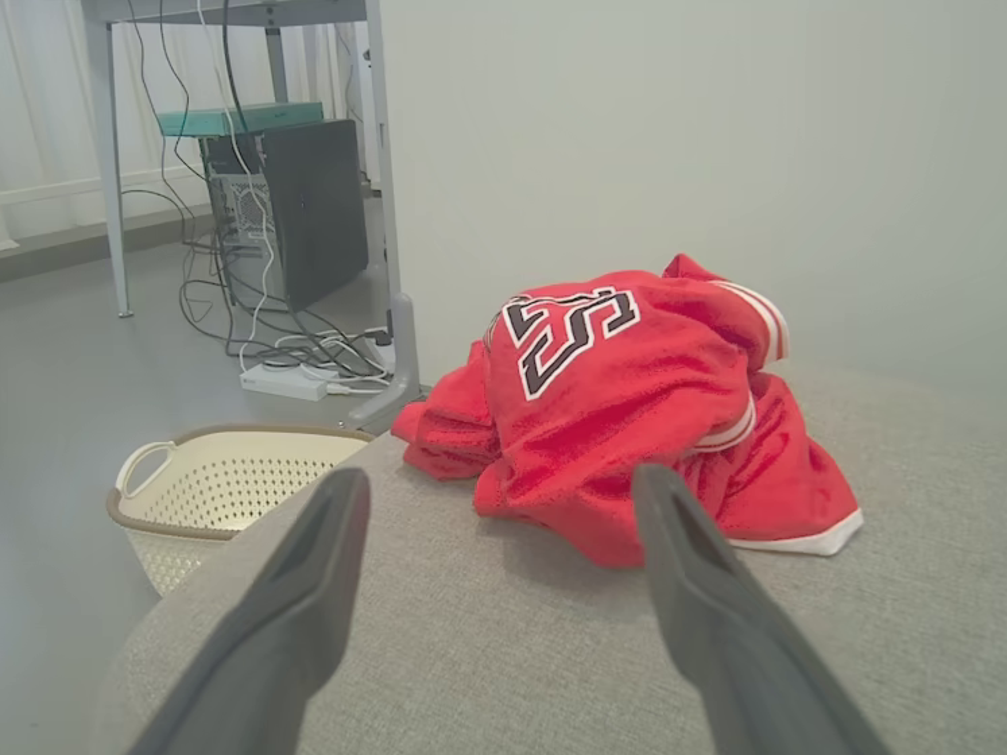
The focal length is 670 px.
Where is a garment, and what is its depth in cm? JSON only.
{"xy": [611, 380], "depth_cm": 28.0}
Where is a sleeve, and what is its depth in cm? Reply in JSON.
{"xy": [442, 425], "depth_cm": 35.3}
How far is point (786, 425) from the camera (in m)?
0.344
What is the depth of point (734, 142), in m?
0.745
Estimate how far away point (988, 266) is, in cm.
66.3
